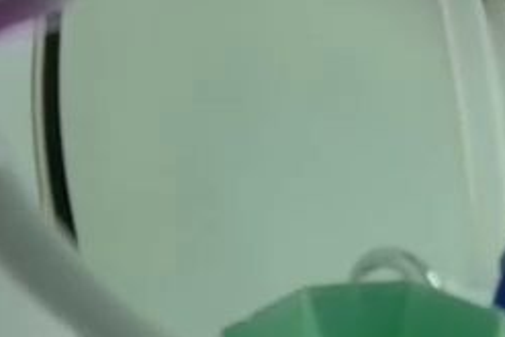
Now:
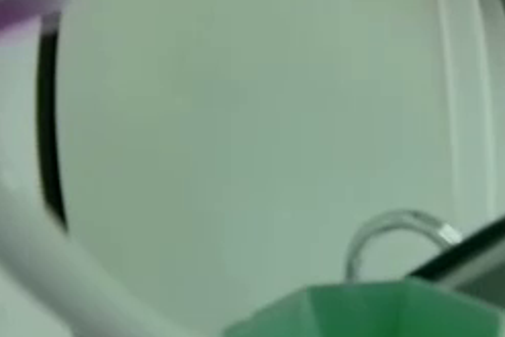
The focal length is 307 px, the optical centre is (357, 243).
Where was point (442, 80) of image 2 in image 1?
[449, 82]
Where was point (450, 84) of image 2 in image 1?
[458, 85]
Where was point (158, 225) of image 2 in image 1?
[168, 257]
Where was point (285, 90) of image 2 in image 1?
[286, 111]
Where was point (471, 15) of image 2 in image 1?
[474, 13]
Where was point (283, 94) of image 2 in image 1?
[284, 116]
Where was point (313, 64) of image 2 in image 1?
[314, 81]
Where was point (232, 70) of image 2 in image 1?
[231, 97]
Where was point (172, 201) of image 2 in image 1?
[181, 232]
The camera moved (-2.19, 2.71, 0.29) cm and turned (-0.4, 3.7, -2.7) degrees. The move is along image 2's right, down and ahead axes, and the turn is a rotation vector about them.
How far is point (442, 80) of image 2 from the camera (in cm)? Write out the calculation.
Match in image 1: (449, 82)
Lens distortion: too large to triangulate
Depth ≈ 135.4 cm
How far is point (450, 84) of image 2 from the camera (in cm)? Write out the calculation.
Match in image 1: (458, 85)
Lens distortion: too large to triangulate
Depth ≈ 141.6 cm
